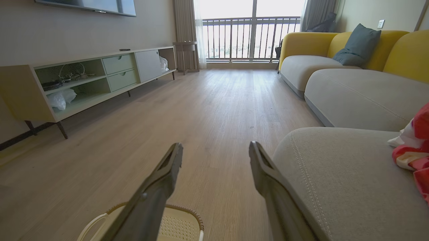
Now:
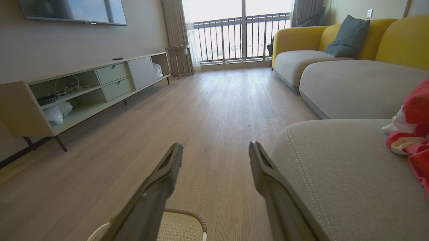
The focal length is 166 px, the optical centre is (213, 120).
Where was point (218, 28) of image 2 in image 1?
[227, 26]
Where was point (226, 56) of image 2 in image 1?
[233, 55]
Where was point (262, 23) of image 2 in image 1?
[272, 25]
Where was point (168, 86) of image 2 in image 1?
[173, 81]
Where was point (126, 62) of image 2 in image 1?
[133, 53]
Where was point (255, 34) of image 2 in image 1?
[264, 35]
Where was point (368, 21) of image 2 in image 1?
[379, 32]
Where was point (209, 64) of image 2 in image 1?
[215, 62]
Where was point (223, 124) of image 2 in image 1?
[225, 124]
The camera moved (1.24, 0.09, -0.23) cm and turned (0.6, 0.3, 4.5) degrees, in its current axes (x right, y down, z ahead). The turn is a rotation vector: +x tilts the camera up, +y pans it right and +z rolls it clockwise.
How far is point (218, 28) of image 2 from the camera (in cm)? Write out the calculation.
Match in image 1: (227, 26)
Lens distortion: small
With the camera's turn undone = (227, 26) rotated by (-0.6, -0.3, -4.5) degrees = (219, 28)
Shift in x = 219 - 218 = 1 px, too small to triangulate
Depth by eye ≈ 332.0 cm
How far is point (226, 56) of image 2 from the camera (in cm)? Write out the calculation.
Match in image 1: (233, 55)
Lens distortion: small
With the camera's turn undone = (233, 55) rotated by (-0.6, -0.3, -4.5) degrees = (227, 56)
Shift in x = 227 - 226 = 1 px, too small to triangulate
Depth by eye ≈ 356.6 cm
